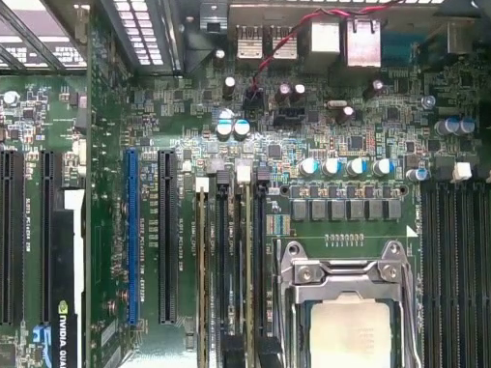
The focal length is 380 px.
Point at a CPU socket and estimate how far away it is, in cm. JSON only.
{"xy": [351, 336], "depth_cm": 20.1}
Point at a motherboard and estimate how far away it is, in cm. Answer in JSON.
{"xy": [208, 115], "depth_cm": 20.9}
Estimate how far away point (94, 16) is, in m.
0.14
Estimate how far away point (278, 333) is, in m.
0.20
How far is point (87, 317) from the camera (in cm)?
13.3
